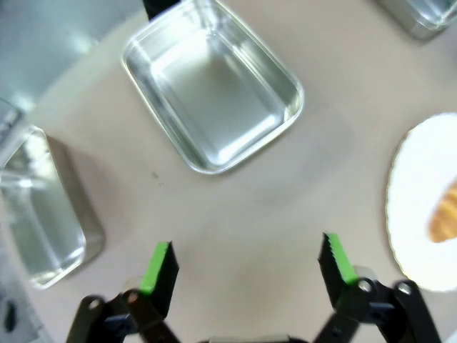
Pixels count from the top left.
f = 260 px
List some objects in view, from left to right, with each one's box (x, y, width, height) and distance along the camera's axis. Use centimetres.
1. rectangular metal container: [0, 126, 104, 163]; 30.1 cm
2. rectangular metal container: [124, 0, 180, 174]; 29.2 cm
3. white plate: [386, 113, 71, 179]; 24.6 cm
4. croissant: [430, 182, 27, 61]; 21.6 cm

